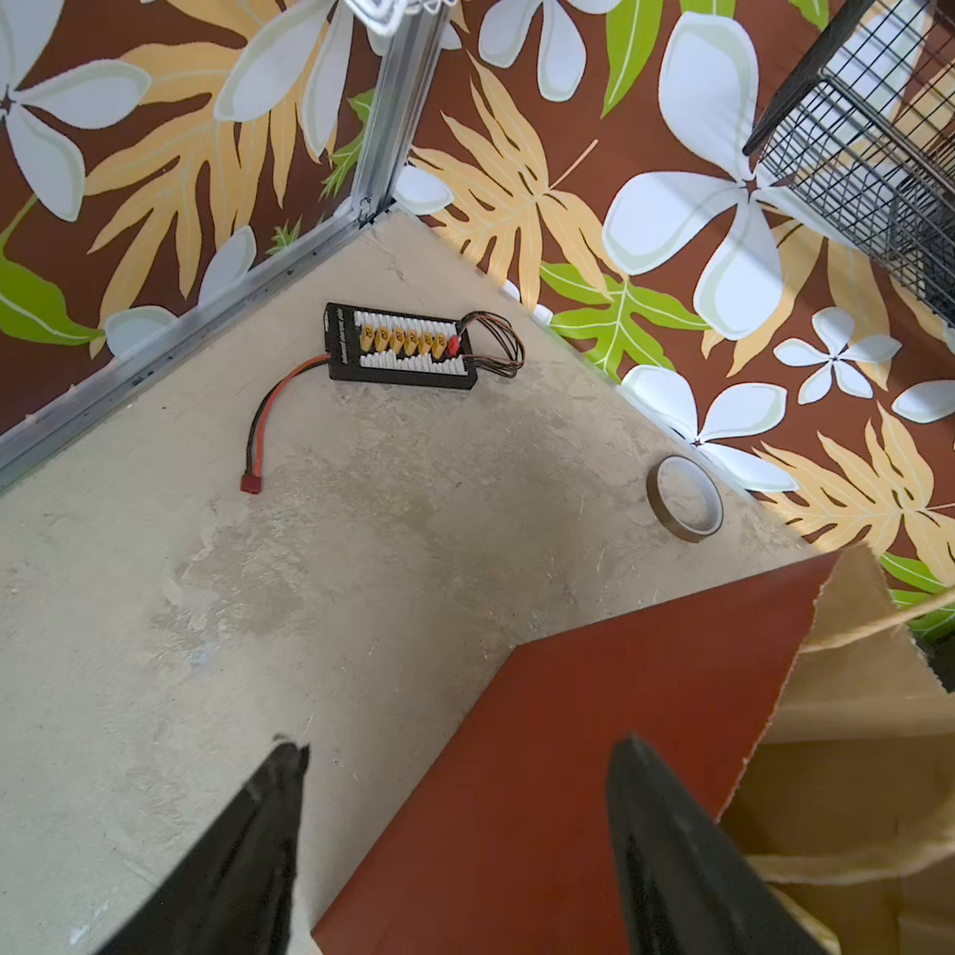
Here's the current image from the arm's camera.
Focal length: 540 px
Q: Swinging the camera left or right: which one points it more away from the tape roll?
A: left
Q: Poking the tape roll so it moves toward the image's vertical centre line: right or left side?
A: right
